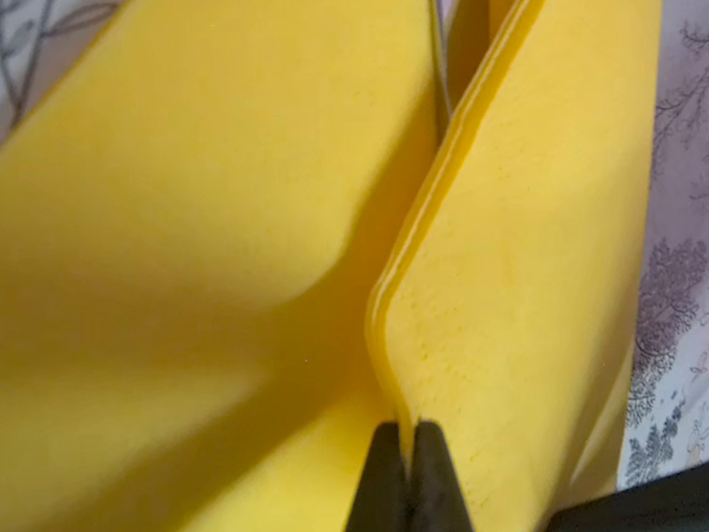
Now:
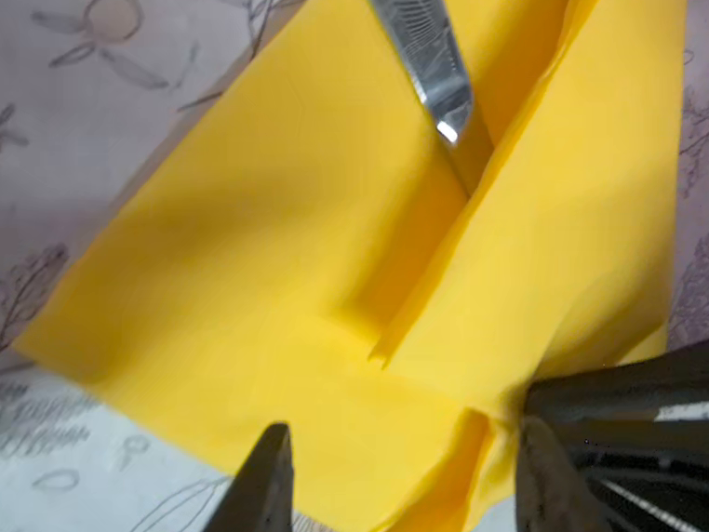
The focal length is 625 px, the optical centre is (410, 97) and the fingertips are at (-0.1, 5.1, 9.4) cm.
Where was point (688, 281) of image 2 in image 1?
[643, 294]
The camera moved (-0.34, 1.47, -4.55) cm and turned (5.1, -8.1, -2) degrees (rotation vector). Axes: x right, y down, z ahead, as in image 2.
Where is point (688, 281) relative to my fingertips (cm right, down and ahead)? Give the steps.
Match in image 1: (643, 294)
Lens distortion: small
With the camera's turn undone = (643, 294) rotated by (-5.1, 8.1, 2) degrees = (752, 384)
Disparity in y = 384 − 281 = 103 px
Pixels from centre = 384 − 97 = 287 px
Depth = (focal length × move down − pixels from centre × move ahead) ÷ disparity = (625 × 1.47 − 287 × (-4.55)) ÷ 103 = (918.75 − (-1305.85)) ÷ 103 = 2224.6 ÷ 103 = 21.6 cm
Right of the camera ≈ 9.7 cm
Down from the camera ≈ 6.0 cm
From the fingertips = (right, down, depth) − fingertips = (9.7, 6.0, 21.6) − (-0.1, 5.1, 9.4) = (9.8, 0.9, 12.2) cm
Would closing now pinch that exact spot? no
